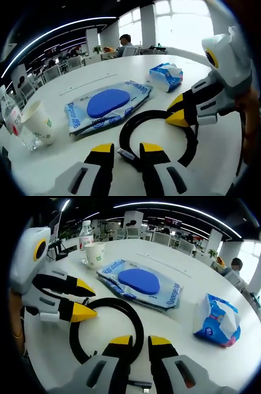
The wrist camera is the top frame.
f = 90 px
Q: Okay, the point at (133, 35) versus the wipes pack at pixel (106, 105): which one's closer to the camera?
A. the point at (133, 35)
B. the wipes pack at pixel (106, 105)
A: B
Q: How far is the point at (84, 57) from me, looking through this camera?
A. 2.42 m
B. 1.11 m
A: A
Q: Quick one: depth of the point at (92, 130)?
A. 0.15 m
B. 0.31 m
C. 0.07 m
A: A
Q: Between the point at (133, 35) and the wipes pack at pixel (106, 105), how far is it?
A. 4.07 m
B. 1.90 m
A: A
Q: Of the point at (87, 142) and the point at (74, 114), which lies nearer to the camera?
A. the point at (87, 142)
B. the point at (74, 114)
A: A
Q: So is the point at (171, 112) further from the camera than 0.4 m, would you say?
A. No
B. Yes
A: A
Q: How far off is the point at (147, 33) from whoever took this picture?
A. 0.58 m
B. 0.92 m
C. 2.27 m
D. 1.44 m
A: C
